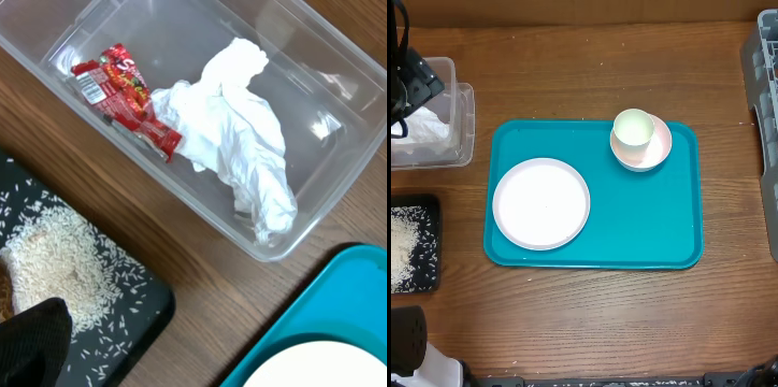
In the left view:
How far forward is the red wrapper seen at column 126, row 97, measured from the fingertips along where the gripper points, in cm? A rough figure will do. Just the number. 29
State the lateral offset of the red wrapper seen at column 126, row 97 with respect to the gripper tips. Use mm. left 113
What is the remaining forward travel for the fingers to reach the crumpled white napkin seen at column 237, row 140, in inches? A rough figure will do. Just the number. 9
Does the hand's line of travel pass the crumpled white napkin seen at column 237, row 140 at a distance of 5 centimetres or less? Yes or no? Yes.
